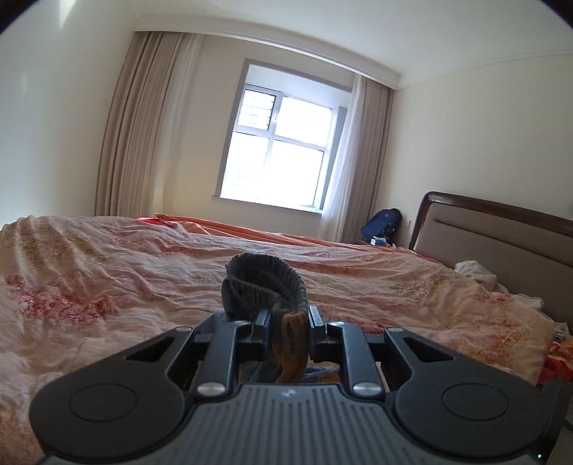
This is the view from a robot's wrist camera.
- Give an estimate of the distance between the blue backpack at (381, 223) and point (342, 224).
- Approximately 1.7ft
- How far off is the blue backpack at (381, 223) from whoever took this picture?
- Approximately 8.8ft
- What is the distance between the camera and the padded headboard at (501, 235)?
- Approximately 4.3ft
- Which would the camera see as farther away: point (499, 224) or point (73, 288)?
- Point (499, 224)
